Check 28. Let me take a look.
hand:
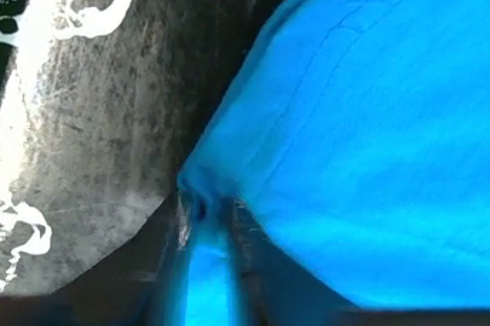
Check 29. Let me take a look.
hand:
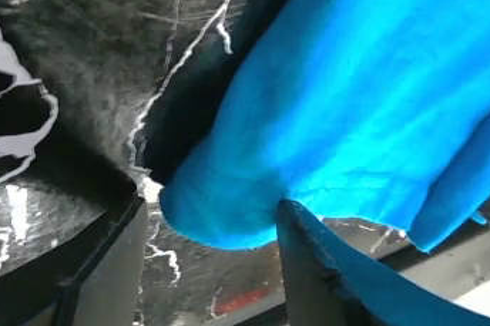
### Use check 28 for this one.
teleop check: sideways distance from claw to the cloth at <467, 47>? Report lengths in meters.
right by 0.065 m

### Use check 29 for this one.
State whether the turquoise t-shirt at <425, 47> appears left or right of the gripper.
right

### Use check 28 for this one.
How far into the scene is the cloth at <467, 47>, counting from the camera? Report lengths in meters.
approx. 0.137 m

